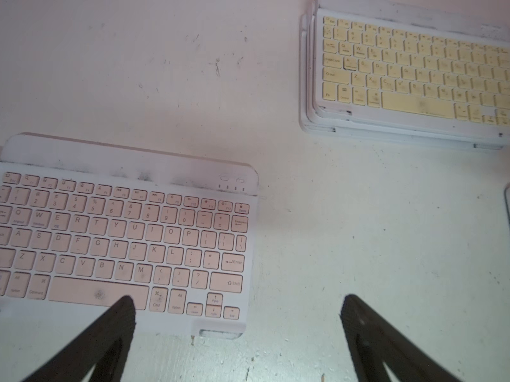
**Question:** Is the white keyboard at x=86, y=239 less than 40 centimetres from the gripper's fingertips? Answer yes or no.
**Answer:** Yes

